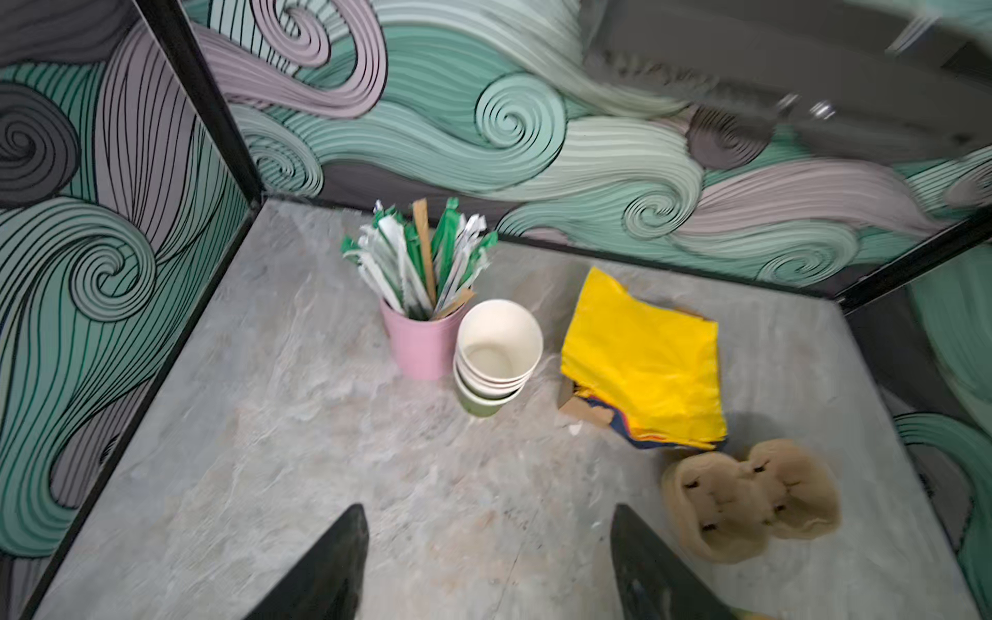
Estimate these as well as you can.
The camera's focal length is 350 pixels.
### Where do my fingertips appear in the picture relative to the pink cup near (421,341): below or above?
In the picture, the fingertips are below the pink cup near (421,341).

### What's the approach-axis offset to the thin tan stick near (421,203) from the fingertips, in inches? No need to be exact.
Close to 12 inches.

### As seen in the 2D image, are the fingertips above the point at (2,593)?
Yes.

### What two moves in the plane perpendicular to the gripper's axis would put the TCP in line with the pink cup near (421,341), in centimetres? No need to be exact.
It's 8 centimetres left and 12 centimetres down in the gripper's frame.

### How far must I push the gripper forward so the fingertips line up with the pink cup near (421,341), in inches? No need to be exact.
11 inches along the approach axis.

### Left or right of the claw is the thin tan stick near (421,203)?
Pretty sure it's left.

